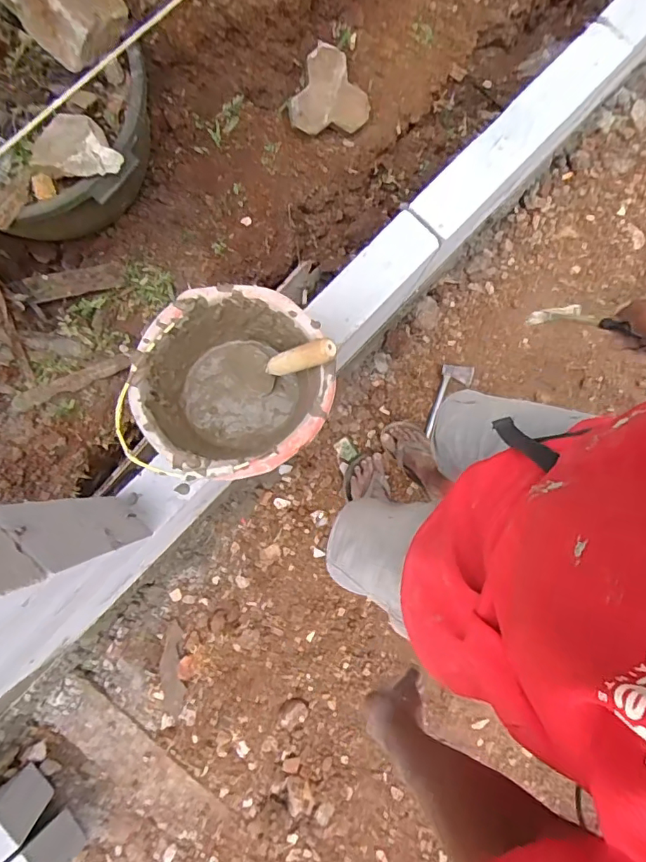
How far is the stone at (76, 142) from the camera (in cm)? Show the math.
Opposite edges: (30, 160), (124, 160)
Real size ≈ 16.7 cm
Size in the image = 124 - 30 = 94 px
Focal length ≈ 500 px
Depth = focal length · real size / size in the image = 500 · 16.7 / 94 = 88.8 cm
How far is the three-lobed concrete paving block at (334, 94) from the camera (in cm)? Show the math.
Opposite edges: (319, 41), (319, 133)
Real size ≈ 22.3 cm
Size in the image = 133 - 41 = 92 px
Depth = focal length · real size / size in the image = 500 · 22.3 / 92 = 121.2 cm
